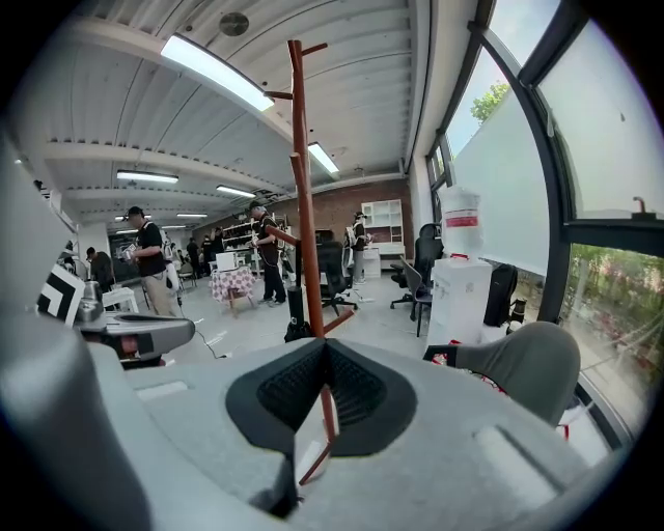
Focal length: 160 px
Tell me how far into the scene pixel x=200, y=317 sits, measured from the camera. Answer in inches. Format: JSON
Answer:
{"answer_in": 79.6}
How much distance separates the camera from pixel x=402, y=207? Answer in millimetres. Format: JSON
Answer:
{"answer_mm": 3701}
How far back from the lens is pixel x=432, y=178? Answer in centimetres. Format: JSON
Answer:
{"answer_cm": 249.8}
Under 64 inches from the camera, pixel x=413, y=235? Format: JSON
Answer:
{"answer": false}
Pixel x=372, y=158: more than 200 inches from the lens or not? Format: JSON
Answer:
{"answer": false}
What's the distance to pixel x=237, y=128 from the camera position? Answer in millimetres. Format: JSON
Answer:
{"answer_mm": 1688}
